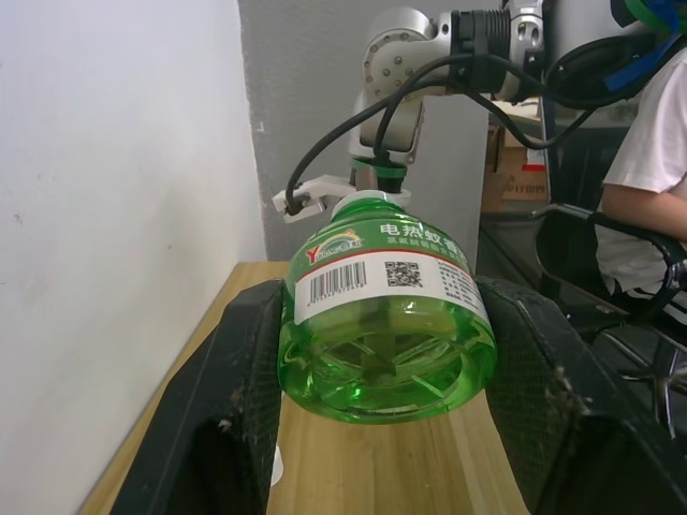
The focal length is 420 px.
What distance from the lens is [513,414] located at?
73 mm

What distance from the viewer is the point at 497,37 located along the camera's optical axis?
271mm

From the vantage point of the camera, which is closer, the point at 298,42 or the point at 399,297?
the point at 399,297

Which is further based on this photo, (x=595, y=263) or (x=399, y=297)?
(x=595, y=263)

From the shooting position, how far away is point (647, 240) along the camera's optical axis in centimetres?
83.9

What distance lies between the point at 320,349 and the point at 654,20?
27.1cm

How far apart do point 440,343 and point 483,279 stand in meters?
0.020

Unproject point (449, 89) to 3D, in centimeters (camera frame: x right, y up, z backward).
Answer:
(7.3, 11.8, -29.6)

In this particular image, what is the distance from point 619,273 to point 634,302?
0.070 meters

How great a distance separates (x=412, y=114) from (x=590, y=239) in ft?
2.485

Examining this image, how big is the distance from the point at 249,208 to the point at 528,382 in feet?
2.022

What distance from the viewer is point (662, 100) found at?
2.432 feet

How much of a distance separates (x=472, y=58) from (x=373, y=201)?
218 mm

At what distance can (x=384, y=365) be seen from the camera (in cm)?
7.9

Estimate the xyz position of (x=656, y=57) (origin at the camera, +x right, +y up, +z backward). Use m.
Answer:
(0.182, 0.117, -0.244)

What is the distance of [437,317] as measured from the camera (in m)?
0.072

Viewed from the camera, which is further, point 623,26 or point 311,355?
point 623,26

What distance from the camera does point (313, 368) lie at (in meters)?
0.080

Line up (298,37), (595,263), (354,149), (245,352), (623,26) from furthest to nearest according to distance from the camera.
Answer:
(595,263), (298,37), (354,149), (623,26), (245,352)

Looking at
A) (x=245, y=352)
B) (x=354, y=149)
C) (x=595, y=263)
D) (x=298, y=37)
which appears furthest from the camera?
(x=595, y=263)

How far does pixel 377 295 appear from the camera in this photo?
70mm

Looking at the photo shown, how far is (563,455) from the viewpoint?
0.198ft

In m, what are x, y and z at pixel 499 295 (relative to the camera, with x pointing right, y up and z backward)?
(0.029, -0.007, -0.079)
